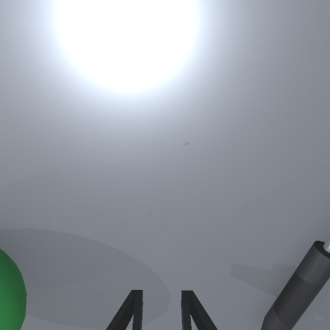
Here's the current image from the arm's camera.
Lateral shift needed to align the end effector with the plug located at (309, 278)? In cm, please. Right 4.6 centimetres
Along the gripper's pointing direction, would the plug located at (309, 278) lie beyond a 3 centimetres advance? No
